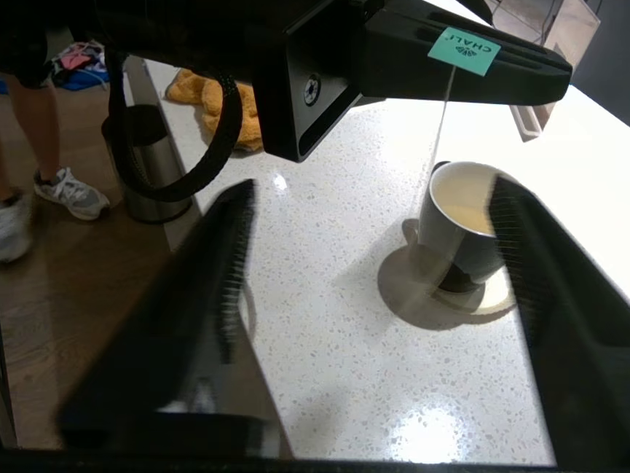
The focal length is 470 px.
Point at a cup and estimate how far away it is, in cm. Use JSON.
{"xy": [457, 240], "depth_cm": 37.8}
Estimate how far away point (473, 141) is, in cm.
61.8
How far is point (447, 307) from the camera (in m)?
0.432
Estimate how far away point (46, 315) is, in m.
1.324
